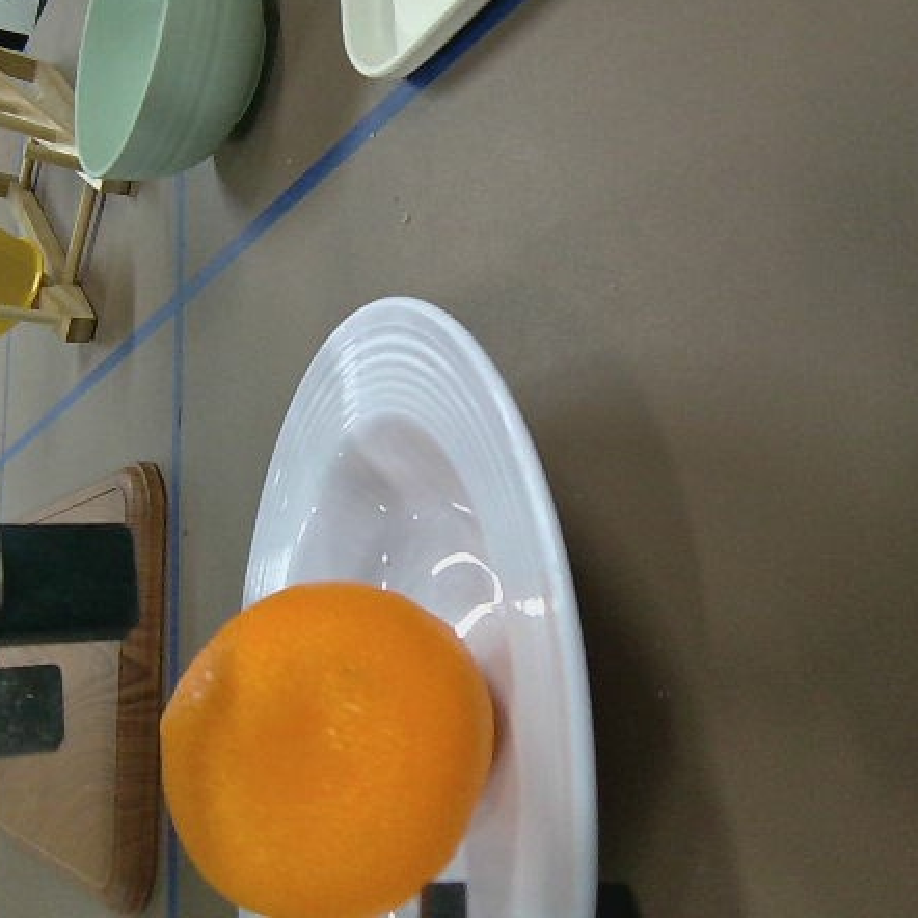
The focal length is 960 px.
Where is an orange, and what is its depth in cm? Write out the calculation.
Pixel: (329, 725)
Opposite edges: (163, 749), (491, 749)
Size in the image = 491 - 163 = 328 px
Real size ~ 7.2 cm
Depth = focal length * real size / size in the image = 960 * 7.2 / 328 = 21.1 cm
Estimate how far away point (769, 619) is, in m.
0.19
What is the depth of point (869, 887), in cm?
17.1
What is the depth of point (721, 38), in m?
0.22
